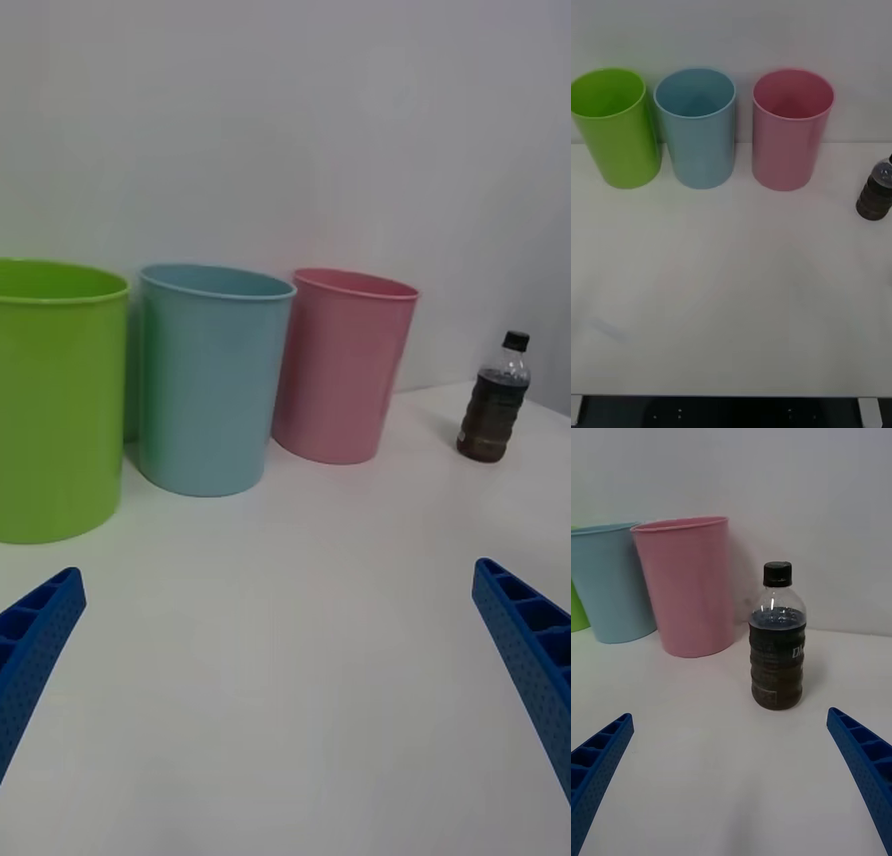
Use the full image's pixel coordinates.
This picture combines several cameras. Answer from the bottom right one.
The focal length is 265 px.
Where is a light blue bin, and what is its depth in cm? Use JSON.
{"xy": [610, 582], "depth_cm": 49.2}
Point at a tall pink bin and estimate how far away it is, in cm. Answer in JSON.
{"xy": [686, 586], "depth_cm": 41.2}
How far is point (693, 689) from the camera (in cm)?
39.6
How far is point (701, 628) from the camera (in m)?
0.45
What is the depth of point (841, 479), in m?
0.41
